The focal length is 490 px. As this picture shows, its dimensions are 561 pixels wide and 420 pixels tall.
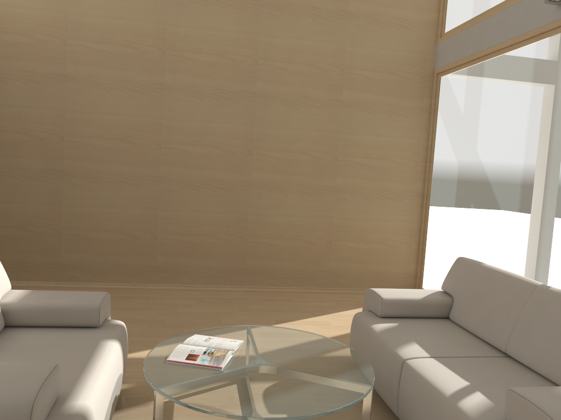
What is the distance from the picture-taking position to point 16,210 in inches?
201

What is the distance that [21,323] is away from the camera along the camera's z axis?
105 inches

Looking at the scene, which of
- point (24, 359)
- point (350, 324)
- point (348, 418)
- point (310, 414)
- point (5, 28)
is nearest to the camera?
point (310, 414)

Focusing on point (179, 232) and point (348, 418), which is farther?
point (179, 232)

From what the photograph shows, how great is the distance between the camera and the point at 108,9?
16.7 ft

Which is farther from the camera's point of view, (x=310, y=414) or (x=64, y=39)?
(x=64, y=39)

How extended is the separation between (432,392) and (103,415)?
4.91 ft

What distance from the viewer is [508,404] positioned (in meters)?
1.96

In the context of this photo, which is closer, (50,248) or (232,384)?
(232,384)

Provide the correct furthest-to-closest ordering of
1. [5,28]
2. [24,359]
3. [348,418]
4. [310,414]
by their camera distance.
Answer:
[5,28] > [348,418] > [24,359] > [310,414]

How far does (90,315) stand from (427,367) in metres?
1.85

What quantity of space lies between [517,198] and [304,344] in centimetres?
248

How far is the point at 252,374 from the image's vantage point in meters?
2.40

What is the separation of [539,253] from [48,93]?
4.90 metres

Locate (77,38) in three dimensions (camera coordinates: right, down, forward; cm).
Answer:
(-211, -179, 506)

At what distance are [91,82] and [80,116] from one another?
38cm

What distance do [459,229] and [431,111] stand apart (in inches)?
60.9

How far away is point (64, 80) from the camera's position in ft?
16.7

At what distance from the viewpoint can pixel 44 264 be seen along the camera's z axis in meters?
5.20

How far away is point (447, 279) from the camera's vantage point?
11.6ft

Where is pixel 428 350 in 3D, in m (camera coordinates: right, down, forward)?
(0.84, 0.80, 2.76)

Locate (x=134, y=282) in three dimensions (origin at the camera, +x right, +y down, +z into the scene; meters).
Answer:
(-1.62, 0.80, 5.38)

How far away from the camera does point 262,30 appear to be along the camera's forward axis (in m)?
5.38
